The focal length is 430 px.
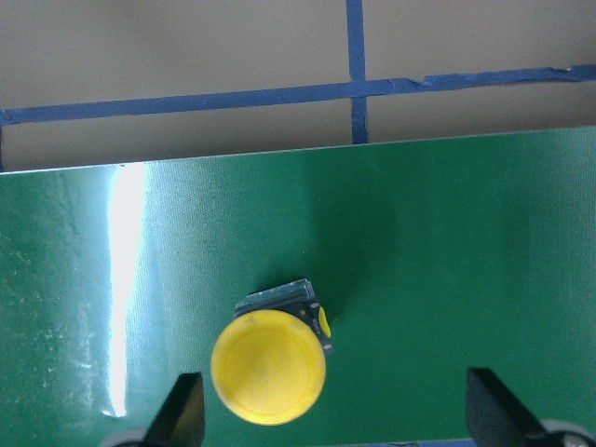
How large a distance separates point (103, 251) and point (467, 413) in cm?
17.9

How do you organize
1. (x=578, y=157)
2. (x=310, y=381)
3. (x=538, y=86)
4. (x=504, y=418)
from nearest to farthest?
1. (x=504, y=418)
2. (x=310, y=381)
3. (x=578, y=157)
4. (x=538, y=86)

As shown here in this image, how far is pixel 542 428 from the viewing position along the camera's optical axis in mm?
111

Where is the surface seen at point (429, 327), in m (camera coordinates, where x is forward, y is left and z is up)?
(0.214, -0.064, -0.051)

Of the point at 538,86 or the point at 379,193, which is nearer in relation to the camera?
the point at 379,193

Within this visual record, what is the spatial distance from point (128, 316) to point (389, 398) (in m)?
0.138

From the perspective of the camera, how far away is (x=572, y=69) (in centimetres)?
26.7

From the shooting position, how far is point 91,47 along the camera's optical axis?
0.921ft

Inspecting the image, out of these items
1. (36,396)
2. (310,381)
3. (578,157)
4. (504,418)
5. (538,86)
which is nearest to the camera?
(504,418)

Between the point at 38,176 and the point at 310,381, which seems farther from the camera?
the point at 38,176

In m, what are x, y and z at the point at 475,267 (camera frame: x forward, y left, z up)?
(0.212, -0.086, -0.022)

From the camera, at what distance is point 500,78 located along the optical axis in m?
0.270

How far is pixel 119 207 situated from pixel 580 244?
8.93 inches

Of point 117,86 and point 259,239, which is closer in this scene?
point 259,239

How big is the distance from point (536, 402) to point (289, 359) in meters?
0.136

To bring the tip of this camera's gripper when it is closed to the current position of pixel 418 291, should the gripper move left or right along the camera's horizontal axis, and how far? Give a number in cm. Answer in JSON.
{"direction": "right", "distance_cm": 4.7}

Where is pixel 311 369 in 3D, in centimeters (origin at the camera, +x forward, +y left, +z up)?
(16.1, -0.4, -5.4)

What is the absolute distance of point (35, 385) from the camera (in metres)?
0.225

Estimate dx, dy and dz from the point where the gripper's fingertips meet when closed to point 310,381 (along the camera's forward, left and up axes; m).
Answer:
(0.000, 0.008, -0.001)

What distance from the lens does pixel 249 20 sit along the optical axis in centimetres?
27.5

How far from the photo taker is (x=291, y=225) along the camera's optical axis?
215 millimetres

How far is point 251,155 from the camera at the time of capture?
0.212 meters

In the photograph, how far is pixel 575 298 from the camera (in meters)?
0.210

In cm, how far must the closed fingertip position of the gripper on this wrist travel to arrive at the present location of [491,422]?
5.6

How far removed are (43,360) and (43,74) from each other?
0.183 metres

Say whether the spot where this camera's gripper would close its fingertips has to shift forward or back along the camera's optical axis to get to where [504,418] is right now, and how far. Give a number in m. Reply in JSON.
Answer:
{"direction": "back", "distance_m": 0.043}

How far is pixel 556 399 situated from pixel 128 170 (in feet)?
0.784
